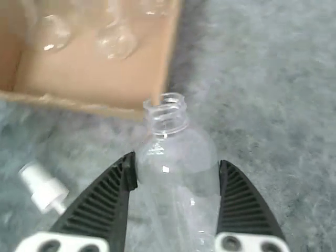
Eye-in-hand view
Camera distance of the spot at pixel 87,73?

24.9 cm

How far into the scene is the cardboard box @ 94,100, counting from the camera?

24.6 cm

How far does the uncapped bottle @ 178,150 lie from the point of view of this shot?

12.5 cm

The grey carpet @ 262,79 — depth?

24.1 cm

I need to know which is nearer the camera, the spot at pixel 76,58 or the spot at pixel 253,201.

the spot at pixel 253,201

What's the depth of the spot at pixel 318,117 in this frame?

23.3 cm

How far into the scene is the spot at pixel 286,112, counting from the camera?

23.4 cm

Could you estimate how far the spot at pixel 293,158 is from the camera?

22.5 cm

